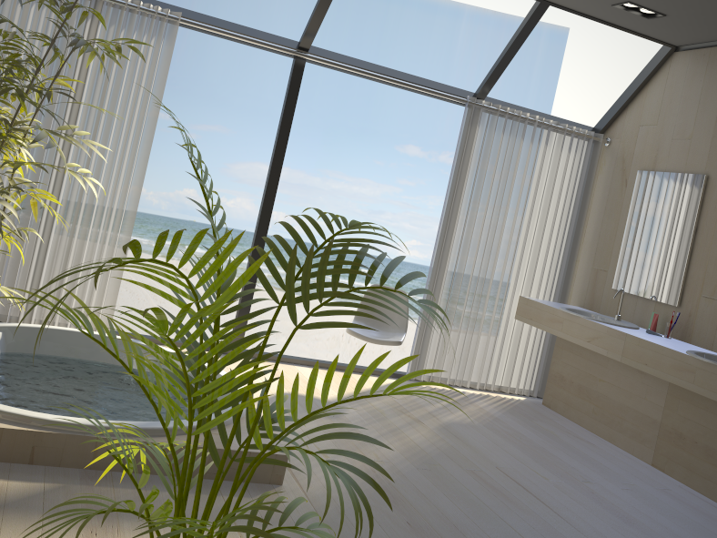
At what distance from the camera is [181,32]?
14829 mm

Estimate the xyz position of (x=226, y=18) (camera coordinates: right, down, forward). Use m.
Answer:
(-2.54, -4.78, 15.05)

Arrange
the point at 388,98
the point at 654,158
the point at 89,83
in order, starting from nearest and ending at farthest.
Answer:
1. the point at 89,83
2. the point at 654,158
3. the point at 388,98

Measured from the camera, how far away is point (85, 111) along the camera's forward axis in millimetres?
4820

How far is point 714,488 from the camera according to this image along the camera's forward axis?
462cm

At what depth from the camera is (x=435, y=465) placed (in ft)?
13.5

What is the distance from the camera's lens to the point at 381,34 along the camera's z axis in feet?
51.5

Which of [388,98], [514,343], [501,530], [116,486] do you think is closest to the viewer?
[116,486]

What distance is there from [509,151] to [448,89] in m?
0.65

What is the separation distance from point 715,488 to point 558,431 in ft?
3.55

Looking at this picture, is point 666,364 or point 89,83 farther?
point 89,83

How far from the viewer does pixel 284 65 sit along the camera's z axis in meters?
15.5

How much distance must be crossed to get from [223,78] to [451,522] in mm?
13034

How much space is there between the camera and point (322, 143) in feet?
51.8

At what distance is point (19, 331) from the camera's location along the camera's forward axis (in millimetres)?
4348

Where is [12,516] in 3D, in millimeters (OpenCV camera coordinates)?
(-1084, 770, 2613)

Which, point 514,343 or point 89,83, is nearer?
point 89,83

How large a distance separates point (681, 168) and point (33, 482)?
437 cm

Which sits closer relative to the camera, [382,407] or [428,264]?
[382,407]

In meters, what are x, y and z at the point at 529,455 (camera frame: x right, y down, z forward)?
(0.97, 1.05, 4.68)

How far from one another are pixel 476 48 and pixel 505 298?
11.0 metres

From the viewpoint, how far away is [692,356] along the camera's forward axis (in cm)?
435

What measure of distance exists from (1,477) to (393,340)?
2.70 metres
